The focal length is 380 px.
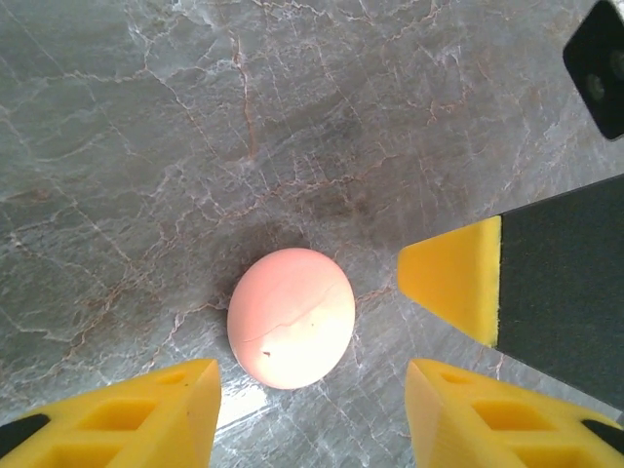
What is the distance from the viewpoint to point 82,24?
0.355 ft

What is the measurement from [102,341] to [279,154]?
0.087 metres

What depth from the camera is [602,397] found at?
0.302ft

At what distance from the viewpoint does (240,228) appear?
13.8cm

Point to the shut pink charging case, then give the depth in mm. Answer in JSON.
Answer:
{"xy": [291, 316], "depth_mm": 122}

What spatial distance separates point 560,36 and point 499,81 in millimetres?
99

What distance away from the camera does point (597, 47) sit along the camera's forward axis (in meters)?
0.132

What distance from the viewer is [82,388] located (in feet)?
0.361

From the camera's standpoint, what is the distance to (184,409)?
2.72 inches

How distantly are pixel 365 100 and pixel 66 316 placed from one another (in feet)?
0.462

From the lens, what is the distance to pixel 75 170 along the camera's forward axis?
4.25 inches

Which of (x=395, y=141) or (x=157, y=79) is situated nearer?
(x=157, y=79)

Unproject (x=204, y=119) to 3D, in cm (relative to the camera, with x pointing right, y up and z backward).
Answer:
(-3.5, 3.9, -12.9)

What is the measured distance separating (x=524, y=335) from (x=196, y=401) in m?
0.082

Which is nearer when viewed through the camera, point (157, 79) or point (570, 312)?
point (570, 312)

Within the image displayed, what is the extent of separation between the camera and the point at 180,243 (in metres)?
0.126

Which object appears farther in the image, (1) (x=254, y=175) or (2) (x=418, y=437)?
(1) (x=254, y=175)

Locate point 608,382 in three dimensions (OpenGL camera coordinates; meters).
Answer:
(0.072, -0.036, -0.091)
